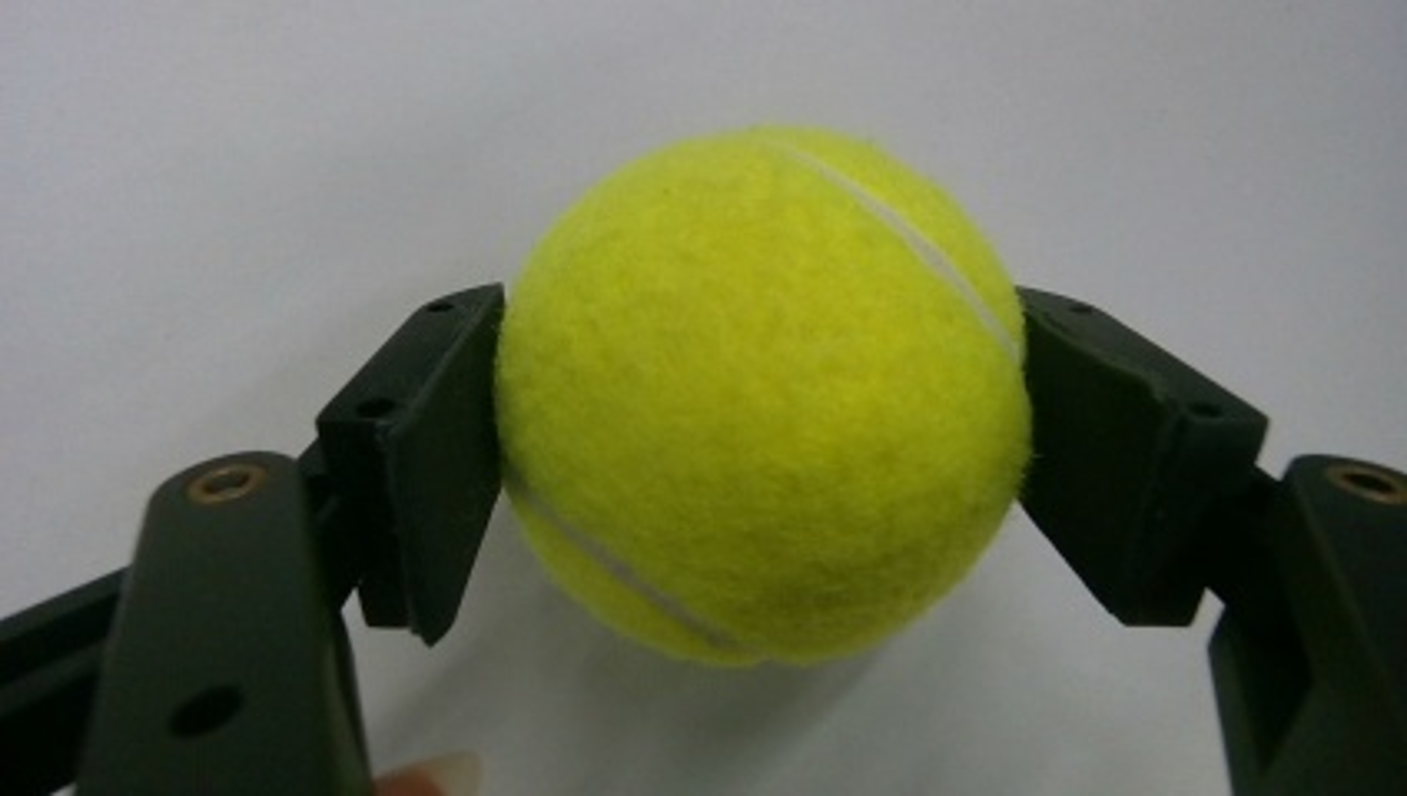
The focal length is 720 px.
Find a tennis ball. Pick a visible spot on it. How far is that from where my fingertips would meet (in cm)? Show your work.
Where the fingertips would meet: at (735, 367), depth ≈ 10.8 cm
Tennis ball: at (764, 406), depth ≈ 7.4 cm
Ahead = object depth - fingertip depth = 7.4 - 10.8 = -3.4 cm
Right of the fingertips ≈ 0.2 cm
Down from the fingertips ≈ 0.5 cm
Total distance = √(ahead² + right² + down²) = √((-3.4)² + 0.2² + 0.5²) = 3.4 cm
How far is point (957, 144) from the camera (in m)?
0.163
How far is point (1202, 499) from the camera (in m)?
0.077
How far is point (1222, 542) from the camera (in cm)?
7.8
